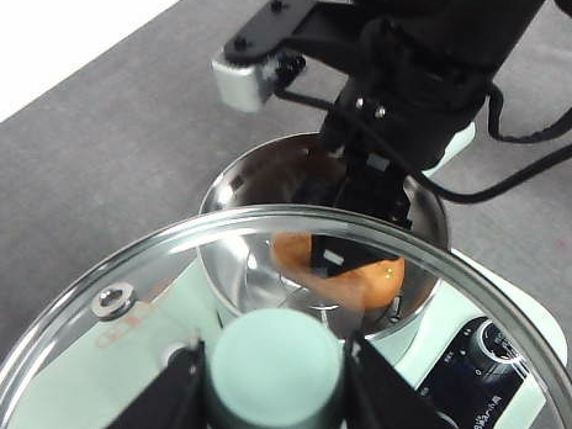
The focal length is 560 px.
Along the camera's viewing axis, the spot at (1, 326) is 469mm out.
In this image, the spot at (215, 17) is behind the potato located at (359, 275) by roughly 372mm.
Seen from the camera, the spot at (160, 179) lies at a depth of 552mm.
